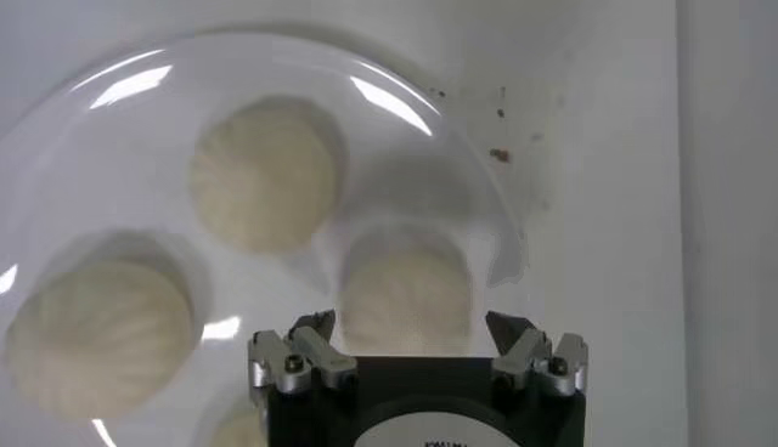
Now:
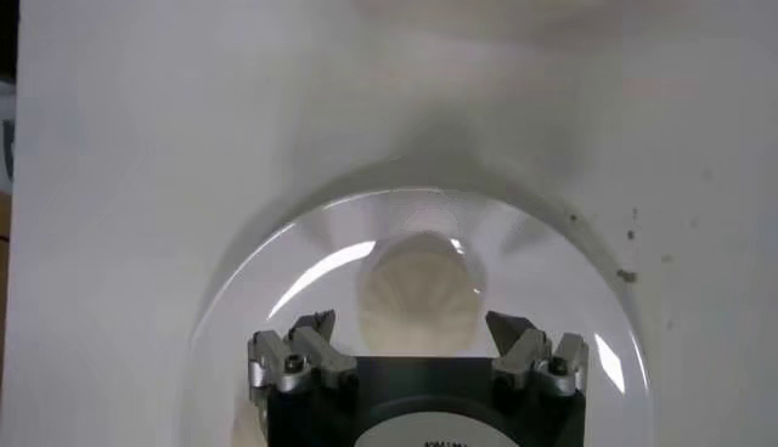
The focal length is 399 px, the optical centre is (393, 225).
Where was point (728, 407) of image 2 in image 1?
[606, 288]
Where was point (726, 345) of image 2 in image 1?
[600, 225]
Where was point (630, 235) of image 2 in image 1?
[500, 113]
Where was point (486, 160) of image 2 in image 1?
[344, 31]
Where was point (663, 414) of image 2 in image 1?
[546, 301]
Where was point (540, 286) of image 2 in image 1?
[408, 162]
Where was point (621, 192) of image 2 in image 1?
[489, 68]
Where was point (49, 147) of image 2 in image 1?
out of view
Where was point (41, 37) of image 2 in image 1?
out of view
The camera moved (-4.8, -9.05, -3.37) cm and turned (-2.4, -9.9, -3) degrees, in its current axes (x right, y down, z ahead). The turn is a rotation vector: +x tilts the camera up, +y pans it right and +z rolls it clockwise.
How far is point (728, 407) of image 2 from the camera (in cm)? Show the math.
Same point in image 1: (606, 288)
Lens distortion: small
Corrected for the turn = (606, 288) rotated by (2.4, 9.9, 3) degrees = (699, 292)
Shift in y = 292 - 407 = -115 px
Pixels from centre = 292 - 225 = 67 px
Depth = (focal length * move down - pixels from centre * move ahead) / shift = (399 * (-9.05) - 67 * (-3.37)) / (-115) = (-3610.95 - (-225.79)) / (-115) = -3385.16 / (-115) = 29.4 cm
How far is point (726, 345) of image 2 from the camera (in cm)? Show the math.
Same point in image 1: (600, 225)
Lens distortion: small
Corrected for the turn = (600, 225) rotated by (2.4, 9.9, 3) degrees = (697, 221)
Shift in y = 221 - 345 = -124 px
Pixels from centre = 221 - 225 = -4 px
Depth = (focal length * move down - pixels from centre * move ahead) / shift = (399 * (-9.05) - (-4) * (-3.37)) / (-124) = (-3610.95 - 13.48) / (-124) = -3624.43 / (-124) = 29.2 cm
